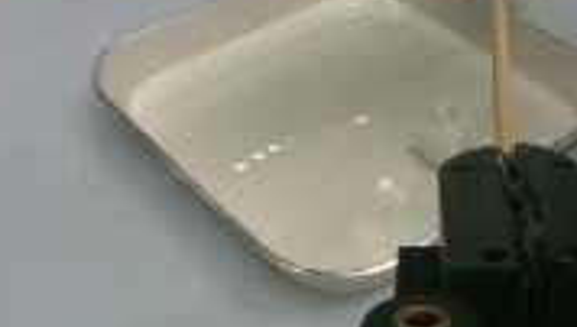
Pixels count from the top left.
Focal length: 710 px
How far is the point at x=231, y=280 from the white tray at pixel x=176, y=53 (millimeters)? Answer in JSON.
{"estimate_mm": 113}
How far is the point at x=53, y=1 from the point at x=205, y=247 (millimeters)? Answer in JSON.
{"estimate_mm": 171}
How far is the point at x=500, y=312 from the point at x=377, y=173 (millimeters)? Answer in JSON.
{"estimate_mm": 176}
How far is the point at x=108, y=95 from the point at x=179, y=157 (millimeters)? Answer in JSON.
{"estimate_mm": 35}
